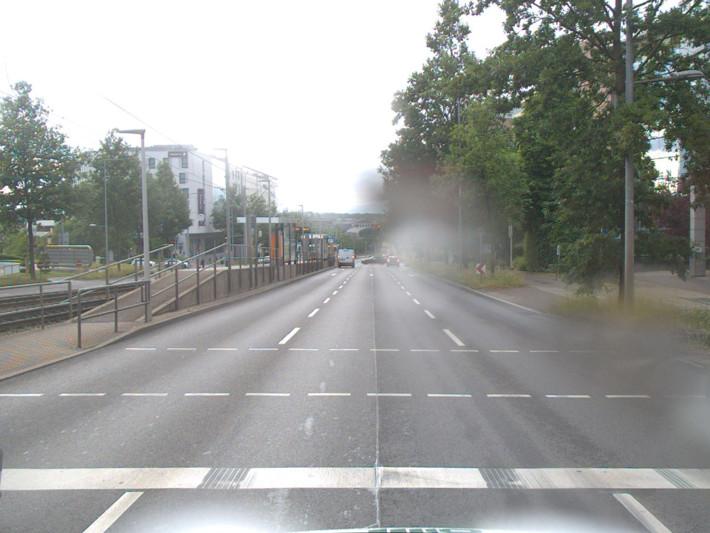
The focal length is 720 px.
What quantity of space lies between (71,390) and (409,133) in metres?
39.7

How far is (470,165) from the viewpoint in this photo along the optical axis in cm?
3654

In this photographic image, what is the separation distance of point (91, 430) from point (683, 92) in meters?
16.5

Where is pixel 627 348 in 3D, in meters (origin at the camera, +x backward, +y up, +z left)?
(-12.45, -1.38, -4.80)

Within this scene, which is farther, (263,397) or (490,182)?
(490,182)

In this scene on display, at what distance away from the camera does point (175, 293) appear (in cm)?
2068

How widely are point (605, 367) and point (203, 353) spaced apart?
20.8ft

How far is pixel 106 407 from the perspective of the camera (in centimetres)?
761

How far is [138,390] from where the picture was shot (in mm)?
8579

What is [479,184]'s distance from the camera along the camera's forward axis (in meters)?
37.3

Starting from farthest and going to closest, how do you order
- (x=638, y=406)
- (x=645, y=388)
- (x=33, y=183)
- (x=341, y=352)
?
1. (x=33, y=183)
2. (x=341, y=352)
3. (x=645, y=388)
4. (x=638, y=406)

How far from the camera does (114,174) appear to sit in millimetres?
75415

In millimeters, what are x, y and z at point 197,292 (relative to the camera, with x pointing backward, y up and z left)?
(-21752, -757, 4709)

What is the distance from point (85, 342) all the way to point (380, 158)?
37334 mm

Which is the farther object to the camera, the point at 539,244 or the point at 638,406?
the point at 539,244

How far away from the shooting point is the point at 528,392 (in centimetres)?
839

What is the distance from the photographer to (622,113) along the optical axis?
1515 cm

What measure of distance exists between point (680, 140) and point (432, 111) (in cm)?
2876

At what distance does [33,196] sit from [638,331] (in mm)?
49304

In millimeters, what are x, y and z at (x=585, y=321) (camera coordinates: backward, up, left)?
(-16524, -1231, -5371)

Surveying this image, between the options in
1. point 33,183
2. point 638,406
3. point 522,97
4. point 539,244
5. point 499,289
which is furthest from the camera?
point 33,183

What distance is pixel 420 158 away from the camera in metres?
47.9

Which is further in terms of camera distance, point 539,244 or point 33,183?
point 33,183
